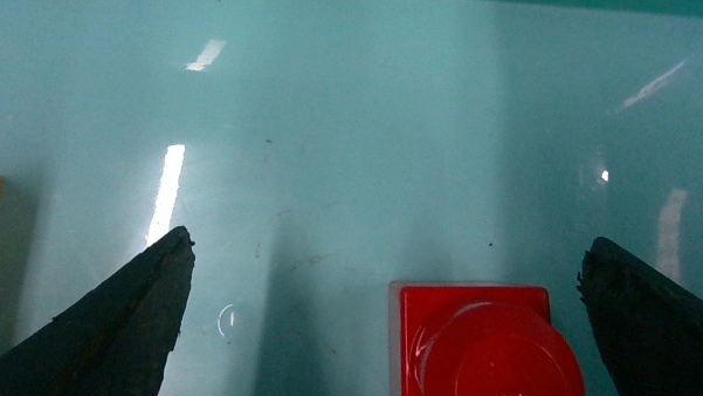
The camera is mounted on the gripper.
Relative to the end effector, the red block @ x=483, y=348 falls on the right.
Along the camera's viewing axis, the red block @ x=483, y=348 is 7.8 cm out.
